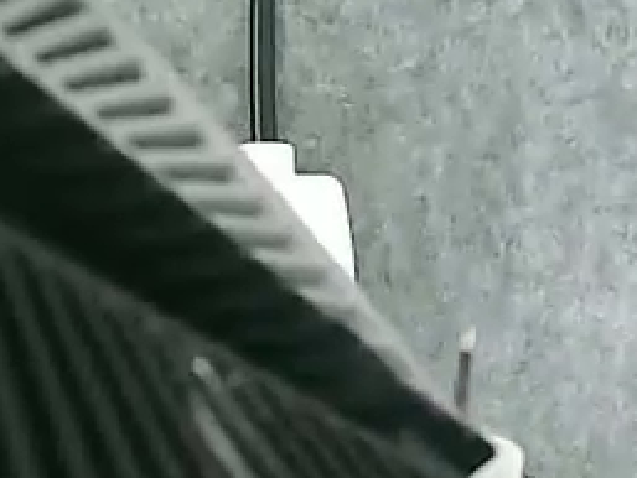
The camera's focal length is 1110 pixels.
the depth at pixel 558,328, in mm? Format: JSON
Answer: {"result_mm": 255}
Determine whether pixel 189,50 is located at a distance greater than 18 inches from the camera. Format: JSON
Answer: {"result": false}
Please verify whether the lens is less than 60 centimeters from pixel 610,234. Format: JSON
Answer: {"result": true}
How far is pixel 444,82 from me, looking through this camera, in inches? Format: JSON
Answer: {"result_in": 9.9}
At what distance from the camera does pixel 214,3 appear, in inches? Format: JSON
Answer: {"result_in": 9.4}
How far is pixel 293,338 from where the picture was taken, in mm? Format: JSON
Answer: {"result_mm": 93}
